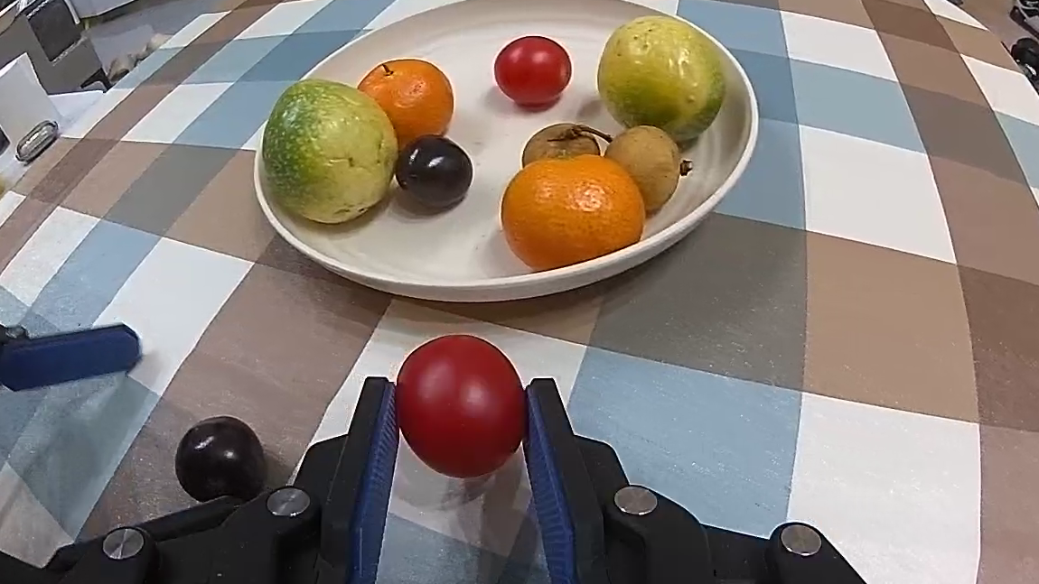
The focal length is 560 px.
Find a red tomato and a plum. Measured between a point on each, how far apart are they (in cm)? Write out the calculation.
Red tomato: at (461, 418), depth ≈ 10.5 cm
Plum: at (219, 458), depth ≈ 13.0 cm
Difference in the image plane ≈ 6.7 cm
Depth difference = 13.0 − 10.5 = 2.5 cm
Total distance = √(difference in the image plane² + depth difference²) = √(6.7² + 2.5²) = 7.2 cm
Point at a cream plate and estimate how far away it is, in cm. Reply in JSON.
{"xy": [730, 171], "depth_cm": 16.0}
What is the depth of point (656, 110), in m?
0.18
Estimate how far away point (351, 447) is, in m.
0.09
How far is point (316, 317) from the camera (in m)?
0.18
